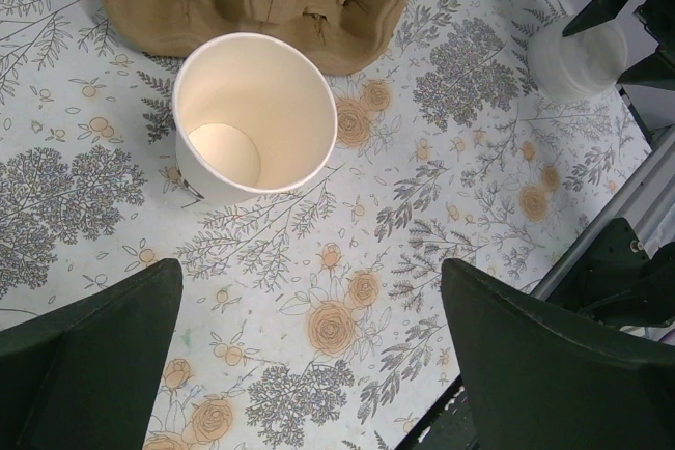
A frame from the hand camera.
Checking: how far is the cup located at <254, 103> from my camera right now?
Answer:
roughly 11.8 inches
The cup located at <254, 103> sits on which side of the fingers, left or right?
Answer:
left
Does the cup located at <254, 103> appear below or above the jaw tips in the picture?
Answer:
above
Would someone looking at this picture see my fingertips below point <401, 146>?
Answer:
yes
